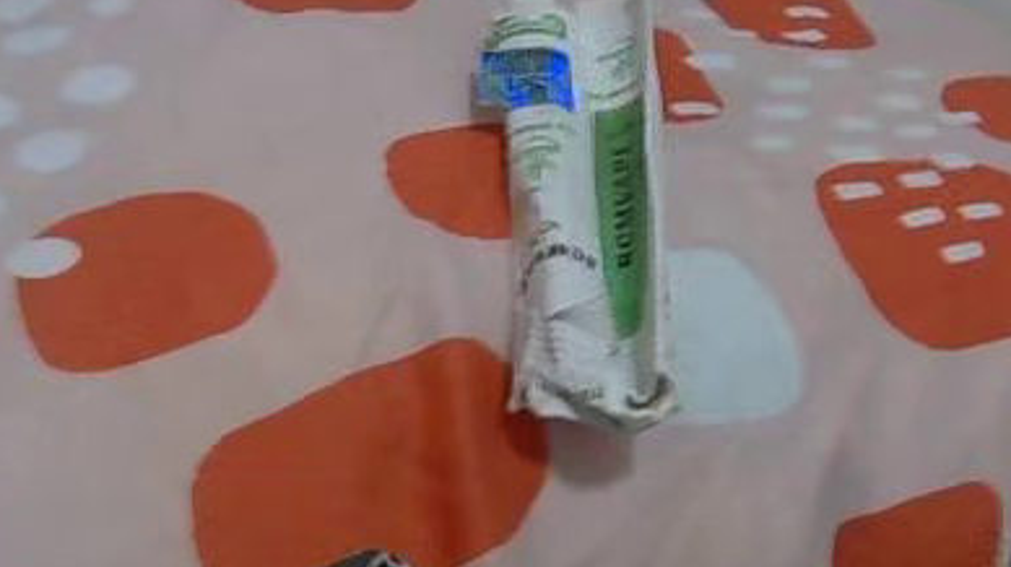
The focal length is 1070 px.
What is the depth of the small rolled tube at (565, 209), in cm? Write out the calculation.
True span ≈ 3.4 cm
Opposite edges: (513, 215), (658, 200)
Span in the image = √((658 - 513)² + (215 - 200)²) = 146 px
Depth = focal length · true span / span in the image = 1070 · 3.4 / 146 = 24.9 cm
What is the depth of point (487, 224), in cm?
24.7
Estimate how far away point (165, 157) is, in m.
0.238
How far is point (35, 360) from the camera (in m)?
0.205
